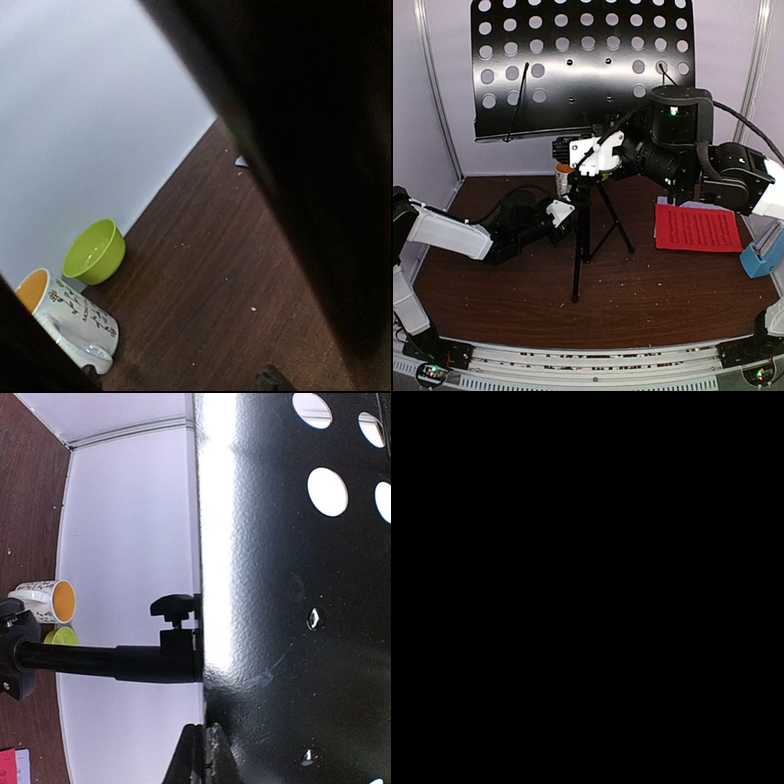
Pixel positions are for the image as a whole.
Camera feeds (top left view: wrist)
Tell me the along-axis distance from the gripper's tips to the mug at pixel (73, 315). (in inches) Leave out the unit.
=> 6.6
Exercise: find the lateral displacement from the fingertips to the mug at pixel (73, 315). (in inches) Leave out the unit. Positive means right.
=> -4.3
